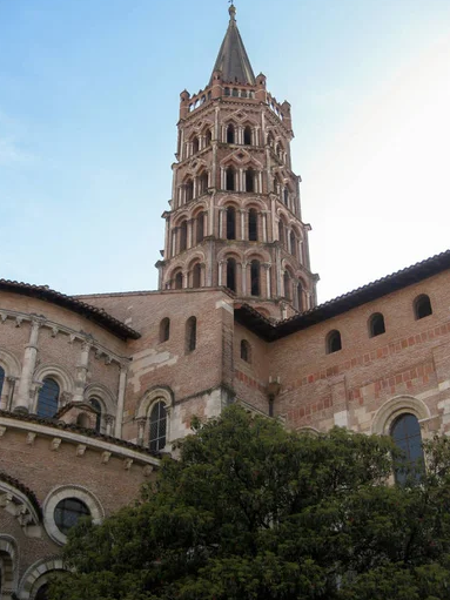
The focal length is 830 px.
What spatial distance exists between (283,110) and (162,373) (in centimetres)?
3445

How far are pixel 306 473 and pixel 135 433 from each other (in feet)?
37.8

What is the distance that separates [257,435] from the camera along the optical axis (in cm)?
1621

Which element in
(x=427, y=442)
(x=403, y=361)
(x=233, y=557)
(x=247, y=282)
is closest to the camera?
(x=233, y=557)

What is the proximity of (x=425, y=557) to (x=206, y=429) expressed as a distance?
4967mm

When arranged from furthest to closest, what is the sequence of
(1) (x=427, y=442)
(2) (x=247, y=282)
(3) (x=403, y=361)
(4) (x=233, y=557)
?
(2) (x=247, y=282), (3) (x=403, y=361), (1) (x=427, y=442), (4) (x=233, y=557)

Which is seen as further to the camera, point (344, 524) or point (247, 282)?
point (247, 282)

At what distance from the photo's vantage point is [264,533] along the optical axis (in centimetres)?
1408

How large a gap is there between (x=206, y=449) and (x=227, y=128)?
1517 inches

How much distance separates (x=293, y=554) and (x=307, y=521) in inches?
26.0

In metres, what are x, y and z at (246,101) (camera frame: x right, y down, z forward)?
(1.36, -12.71, 53.31)

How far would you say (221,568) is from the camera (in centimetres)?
1319

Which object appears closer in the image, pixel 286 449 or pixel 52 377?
pixel 286 449

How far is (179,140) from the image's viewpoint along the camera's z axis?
176 feet

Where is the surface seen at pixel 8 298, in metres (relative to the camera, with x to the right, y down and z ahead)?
(-6.67, -0.04, 25.65)

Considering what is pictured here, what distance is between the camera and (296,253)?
159 ft

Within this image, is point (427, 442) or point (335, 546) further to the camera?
point (427, 442)

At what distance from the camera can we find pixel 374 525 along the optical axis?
14.0m

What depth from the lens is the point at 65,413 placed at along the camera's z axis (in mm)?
22486

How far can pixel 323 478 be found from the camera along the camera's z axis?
49.8 feet

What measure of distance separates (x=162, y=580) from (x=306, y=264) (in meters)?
35.4

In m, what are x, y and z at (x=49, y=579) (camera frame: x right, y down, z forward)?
(-3.80, 6.07, 17.91)

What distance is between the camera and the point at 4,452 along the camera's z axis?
63.3 ft
